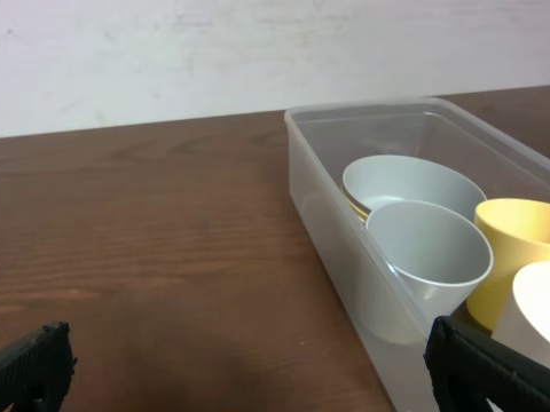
<question>Tell me the along-axis distance from the gripper's tips to the container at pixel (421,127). A rough figure will do.</question>
<answer>~13 inches</answer>
<question>is the yellow cup at pixel (535,230) on the gripper's right side</question>
<answer>yes</answer>
<question>Give me the side offset to the container, measured from the fingertips. A rough figure will do.</question>
<answer>8 inches to the right</answer>
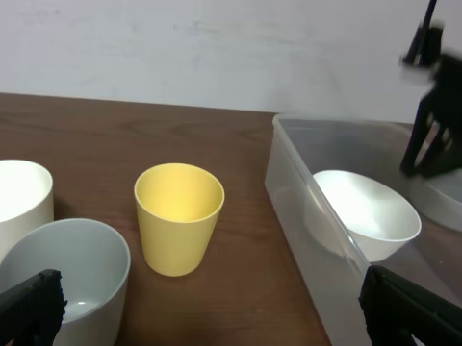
<question>Tell me the along-axis distance from the gripper's tips to the white bowl at pixel (378,215). A rough figure will do.</question>
<answer>~9 inches</answer>
<question>is the white bowl at pixel (378,215) on the gripper's right side</question>
<answer>yes</answer>
<question>Give me the side offset to the container at pixel (457,262), measured from the fingertips. A rough figure will do.</question>
<answer>11 inches to the right</answer>
